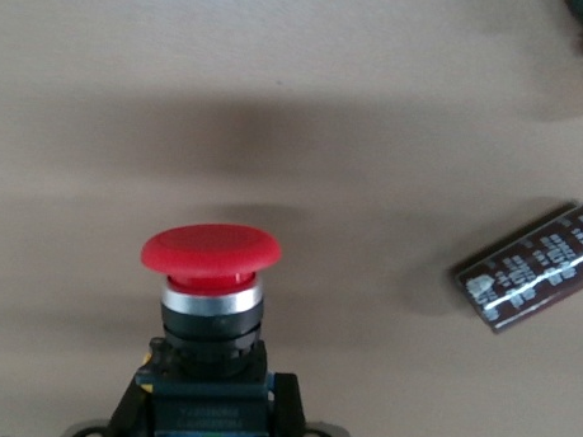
<question>whats closer to the camera the surface at (351, 290) or the surface at (306, 8)
a) the surface at (351, 290)
b) the surface at (306, 8)</question>
<answer>b)</answer>
<question>whats closer to the camera the surface at (263, 337) or the surface at (212, 97)
a) the surface at (263, 337)
b) the surface at (212, 97)</question>
<answer>b)</answer>
<question>whats closer to the camera the surface at (427, 388) or the surface at (243, 23)
a) the surface at (243, 23)
b) the surface at (427, 388)</question>
<answer>a)</answer>
<question>Length of the straight line joining the surface at (263, 337) and the surface at (351, 290)?
a) 0.027 m
b) 0.048 m</question>
<answer>b)</answer>
<question>Find the depth of the surface at (177, 273).
a) 0.130 m
b) 0.253 m
c) 0.066 m
d) 0.495 m</question>
<answer>a)</answer>
<question>If you measured straight from the surface at (243, 23) to the surface at (212, 97) with a ruler, what would you get?
a) 0.030 m
b) 0.056 m
c) 0.106 m
d) 0.016 m</question>
<answer>a)</answer>
